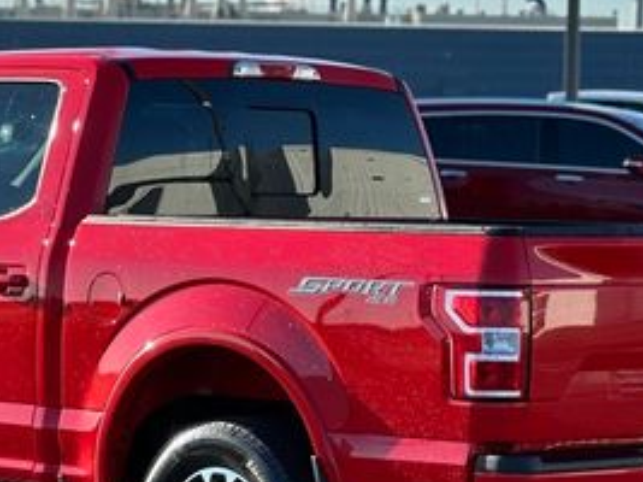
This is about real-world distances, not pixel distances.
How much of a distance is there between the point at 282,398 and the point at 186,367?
0.36 m

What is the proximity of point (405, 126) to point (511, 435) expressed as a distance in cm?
249

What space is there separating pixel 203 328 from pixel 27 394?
2.89 feet

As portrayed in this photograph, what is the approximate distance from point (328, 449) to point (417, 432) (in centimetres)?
34

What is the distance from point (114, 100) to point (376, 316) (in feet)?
5.27

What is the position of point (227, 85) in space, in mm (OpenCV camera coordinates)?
(-340, -562, 8386)

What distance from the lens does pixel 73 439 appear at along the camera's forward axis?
774 centimetres

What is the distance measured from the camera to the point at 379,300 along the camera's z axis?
6885 mm

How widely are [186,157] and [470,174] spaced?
10280 mm

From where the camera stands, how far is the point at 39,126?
8.15 m

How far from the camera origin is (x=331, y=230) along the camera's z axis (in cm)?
705

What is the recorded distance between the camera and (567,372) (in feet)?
22.3

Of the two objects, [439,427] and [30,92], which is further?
[30,92]

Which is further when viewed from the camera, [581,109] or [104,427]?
[581,109]

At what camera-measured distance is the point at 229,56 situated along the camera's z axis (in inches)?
332

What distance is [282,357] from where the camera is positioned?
23.3 feet

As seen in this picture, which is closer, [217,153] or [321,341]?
[321,341]

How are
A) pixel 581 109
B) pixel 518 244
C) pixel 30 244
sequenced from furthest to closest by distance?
pixel 581 109 > pixel 30 244 > pixel 518 244

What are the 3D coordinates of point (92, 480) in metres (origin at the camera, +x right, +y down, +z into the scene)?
(-0.77, 0.80, 7.72)

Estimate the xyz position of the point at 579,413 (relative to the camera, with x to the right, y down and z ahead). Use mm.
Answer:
(759, 508, 6846)

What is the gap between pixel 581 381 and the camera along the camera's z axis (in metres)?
6.83

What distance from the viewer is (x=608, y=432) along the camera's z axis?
22.7 ft

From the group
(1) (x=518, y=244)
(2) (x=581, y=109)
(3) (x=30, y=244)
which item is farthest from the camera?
(2) (x=581, y=109)
